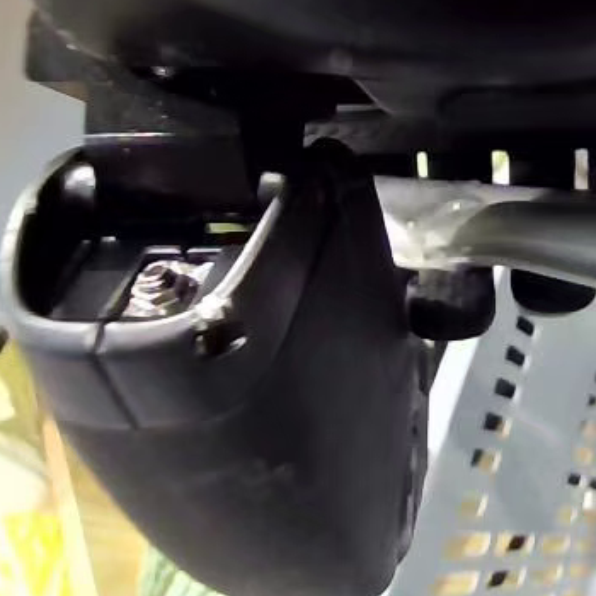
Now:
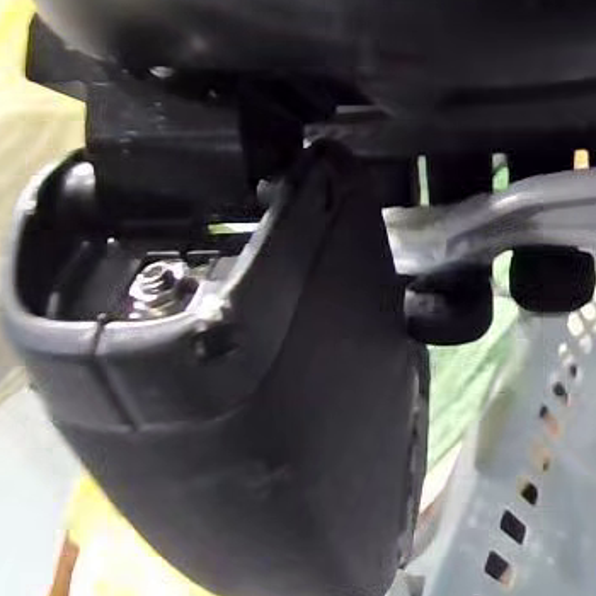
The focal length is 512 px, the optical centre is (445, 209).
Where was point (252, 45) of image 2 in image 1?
on the gripper
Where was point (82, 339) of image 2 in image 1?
on the gripper
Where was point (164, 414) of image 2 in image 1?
on the gripper
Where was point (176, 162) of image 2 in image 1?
on the gripper
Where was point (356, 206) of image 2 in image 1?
on the gripper
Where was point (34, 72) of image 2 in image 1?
on the gripper
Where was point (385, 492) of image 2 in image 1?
on the gripper
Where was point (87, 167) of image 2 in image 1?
on the gripper
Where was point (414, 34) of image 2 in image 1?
on the gripper
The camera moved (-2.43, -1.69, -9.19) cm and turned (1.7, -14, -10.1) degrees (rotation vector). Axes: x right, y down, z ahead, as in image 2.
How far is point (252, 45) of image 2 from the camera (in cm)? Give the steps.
In image 1: it moves with the camera, so can't triangulate
Depth by eye ~ 5.5 cm
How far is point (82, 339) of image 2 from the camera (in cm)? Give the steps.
In image 1: it moves with the camera, so can't triangulate
Depth by eye ~ 5.1 cm
